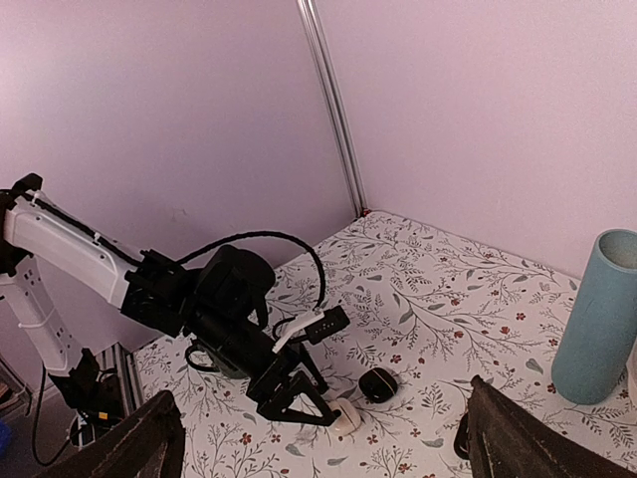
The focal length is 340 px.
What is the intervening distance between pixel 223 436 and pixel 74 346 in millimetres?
279

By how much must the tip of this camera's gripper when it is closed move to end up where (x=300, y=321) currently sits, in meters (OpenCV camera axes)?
(-0.024, 0.045, 0.295)

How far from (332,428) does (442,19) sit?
2.145ft

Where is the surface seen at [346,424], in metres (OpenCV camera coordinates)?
(0.034, 0.237, 0.384)

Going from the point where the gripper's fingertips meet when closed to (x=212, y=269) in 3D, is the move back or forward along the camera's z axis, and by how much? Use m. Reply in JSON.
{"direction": "forward", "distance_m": 0.249}

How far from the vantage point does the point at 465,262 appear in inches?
24.44

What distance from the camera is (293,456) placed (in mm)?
377

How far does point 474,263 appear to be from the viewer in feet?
1.999

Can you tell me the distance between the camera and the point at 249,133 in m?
0.738

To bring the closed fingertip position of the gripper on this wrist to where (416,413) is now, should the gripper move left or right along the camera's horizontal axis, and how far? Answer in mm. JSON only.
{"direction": "right", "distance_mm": 124}

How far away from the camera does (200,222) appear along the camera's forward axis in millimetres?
733

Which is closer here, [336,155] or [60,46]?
[60,46]

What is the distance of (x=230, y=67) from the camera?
663 millimetres

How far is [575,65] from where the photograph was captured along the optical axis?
0.336 m

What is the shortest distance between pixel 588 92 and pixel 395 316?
1.541ft

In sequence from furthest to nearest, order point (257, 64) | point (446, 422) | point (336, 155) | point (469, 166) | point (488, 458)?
point (336, 155)
point (257, 64)
point (469, 166)
point (446, 422)
point (488, 458)

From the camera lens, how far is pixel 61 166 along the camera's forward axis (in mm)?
526

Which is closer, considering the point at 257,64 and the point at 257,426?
the point at 257,426

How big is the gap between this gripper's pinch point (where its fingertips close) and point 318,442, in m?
0.365

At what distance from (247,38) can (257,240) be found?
0.482 metres

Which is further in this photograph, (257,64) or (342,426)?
(257,64)

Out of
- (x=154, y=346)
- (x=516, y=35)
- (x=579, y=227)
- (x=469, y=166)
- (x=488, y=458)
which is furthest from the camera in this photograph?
(x=154, y=346)

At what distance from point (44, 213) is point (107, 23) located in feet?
1.485

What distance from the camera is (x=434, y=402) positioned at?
394 mm

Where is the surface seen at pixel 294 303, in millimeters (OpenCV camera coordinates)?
(-50, 130, 661)

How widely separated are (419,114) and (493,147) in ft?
0.569

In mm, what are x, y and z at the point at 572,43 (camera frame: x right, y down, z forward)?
(348, -266, 322)
